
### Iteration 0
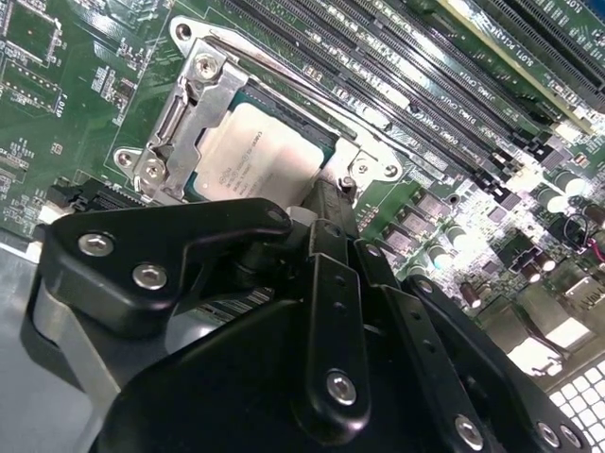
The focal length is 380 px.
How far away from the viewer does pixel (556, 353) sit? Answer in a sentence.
Pixel (556, 353) appears at a camera distance of 17.0 cm.
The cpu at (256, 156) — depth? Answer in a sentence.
The z-distance from the camera to the cpu at (256, 156) is 14.7 cm.
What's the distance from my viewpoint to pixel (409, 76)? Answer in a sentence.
The camera sees pixel (409, 76) at a depth of 13.8 cm.
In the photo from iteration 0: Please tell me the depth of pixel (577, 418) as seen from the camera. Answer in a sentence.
The depth of pixel (577, 418) is 16.0 cm.
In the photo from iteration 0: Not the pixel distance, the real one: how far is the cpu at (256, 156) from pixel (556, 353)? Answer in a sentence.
The estimated distance from pixel (556, 353) to the cpu at (256, 156) is 16.2 cm.

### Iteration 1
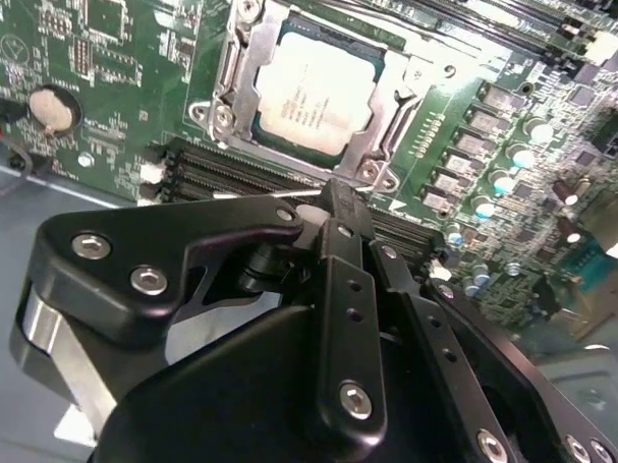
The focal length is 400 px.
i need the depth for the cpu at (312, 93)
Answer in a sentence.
The photo places the cpu at (312, 93) at a depth of 16.6 cm.
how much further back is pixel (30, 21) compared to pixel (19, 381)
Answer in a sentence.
How much farther pixel (30, 21) is than pixel (19, 381) from the camera: 3.2 cm.
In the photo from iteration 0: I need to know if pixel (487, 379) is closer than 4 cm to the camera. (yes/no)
No.
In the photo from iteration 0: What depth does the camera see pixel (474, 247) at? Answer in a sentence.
Pixel (474, 247) has a depth from the camera of 17.8 cm.
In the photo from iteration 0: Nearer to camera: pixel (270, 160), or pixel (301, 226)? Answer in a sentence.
Measured from the camera, the closer of pixel (270, 160) and pixel (301, 226) is pixel (301, 226).
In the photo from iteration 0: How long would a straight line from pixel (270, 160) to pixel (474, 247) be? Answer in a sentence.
As the crow flies, pixel (270, 160) to pixel (474, 247) is 10.6 cm.
